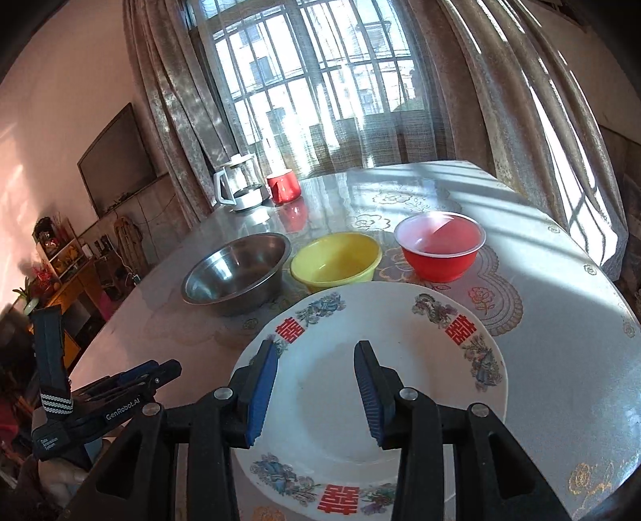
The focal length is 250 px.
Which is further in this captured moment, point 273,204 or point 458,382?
point 273,204

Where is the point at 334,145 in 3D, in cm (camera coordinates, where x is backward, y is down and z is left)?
(-107.3, -53.9, -6.7)

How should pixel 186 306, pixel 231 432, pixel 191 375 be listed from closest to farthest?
pixel 231 432, pixel 191 375, pixel 186 306

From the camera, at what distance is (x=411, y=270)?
311 millimetres

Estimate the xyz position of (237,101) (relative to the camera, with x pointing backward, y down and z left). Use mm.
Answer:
(-1073, -864, 434)

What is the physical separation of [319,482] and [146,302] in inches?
19.91

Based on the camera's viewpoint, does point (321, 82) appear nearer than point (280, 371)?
No

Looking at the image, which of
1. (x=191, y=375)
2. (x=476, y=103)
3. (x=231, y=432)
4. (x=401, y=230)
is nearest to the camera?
(x=231, y=432)

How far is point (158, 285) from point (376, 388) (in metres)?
0.568

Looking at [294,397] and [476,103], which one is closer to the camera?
[294,397]

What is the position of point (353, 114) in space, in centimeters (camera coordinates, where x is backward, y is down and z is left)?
(-96.3, -65.3, -14.7)

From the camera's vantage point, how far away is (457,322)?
0.556ft

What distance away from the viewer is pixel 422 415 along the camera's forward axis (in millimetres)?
61

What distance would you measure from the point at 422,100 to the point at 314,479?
1.239 meters

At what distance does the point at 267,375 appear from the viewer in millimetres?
92

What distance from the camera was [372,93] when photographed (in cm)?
91.3

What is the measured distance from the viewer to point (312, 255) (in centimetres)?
34.6

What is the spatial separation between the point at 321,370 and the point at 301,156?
1103 millimetres

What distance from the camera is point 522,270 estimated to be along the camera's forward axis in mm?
249

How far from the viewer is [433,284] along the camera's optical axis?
278 millimetres

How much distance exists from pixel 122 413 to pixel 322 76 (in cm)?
128.0

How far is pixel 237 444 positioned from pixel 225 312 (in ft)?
0.890

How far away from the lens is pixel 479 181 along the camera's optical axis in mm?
536
